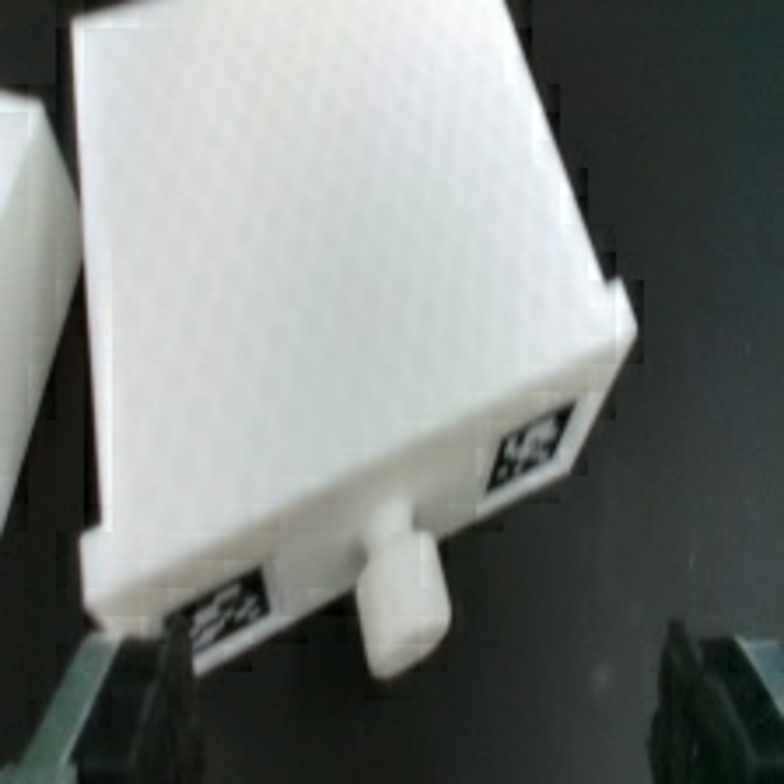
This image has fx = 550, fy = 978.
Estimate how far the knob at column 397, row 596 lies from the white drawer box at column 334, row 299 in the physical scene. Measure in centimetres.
3.8 cm
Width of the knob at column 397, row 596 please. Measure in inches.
0.8 in
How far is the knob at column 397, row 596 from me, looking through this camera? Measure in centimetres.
11.8 cm
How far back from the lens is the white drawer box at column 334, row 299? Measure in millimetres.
118 mm
